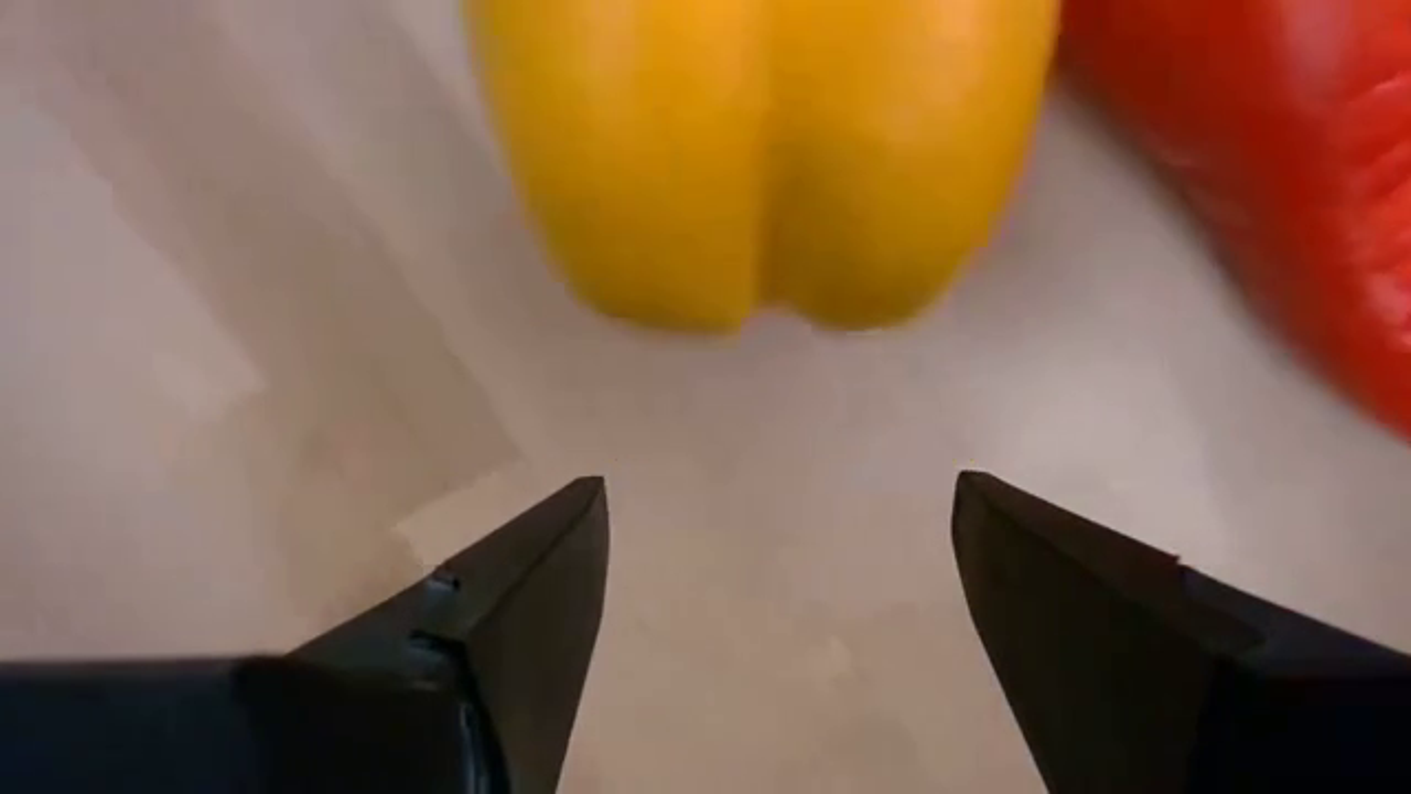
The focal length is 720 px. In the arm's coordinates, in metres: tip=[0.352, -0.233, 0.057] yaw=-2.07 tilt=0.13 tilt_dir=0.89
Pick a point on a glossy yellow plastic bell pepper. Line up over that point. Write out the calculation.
Glossy yellow plastic bell pepper: pixel (766, 144)
Where the gripper would land: (781, 403)
Gap right in the picture ≈ -0.002 m
Gap up in the picture ≈ 0.055 m
Picture right, in the arm's axes = (cos(yaw), sin(yaw)) = (cos(-2.07), sin(-2.07)) = (-0.479, -0.878)
Picture up, in the arm's axes = (-sin(yaw), cos(yaw)) = (0.878, -0.479)
Move = gap right × picture right + gap up × picture up = -0.002 × (-0.479, -0.878) + 0.055 × (0.878, -0.479) = (0.049, -0.025) m
Target = tip + move = (0.352, -0.233) + (0.049, -0.025) = (0.401, -0.258) m
Length of the move = √(0.049² + (-0.025)²) = 0.055 m
Lined up before the move (within 0.02 m)? 0.055 ≥ 0.02, so no
